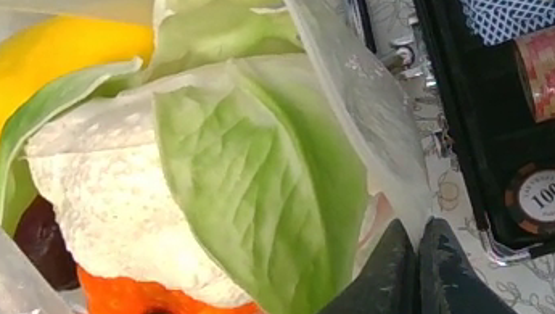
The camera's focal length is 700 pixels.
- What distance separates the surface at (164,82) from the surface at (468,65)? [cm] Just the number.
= 17.3
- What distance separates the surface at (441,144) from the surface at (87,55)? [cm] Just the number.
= 18.0
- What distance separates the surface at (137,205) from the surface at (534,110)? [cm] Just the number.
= 18.6
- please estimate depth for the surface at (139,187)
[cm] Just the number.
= 17.8
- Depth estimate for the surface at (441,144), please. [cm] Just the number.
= 33.3
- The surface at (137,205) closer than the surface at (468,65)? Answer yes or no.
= Yes
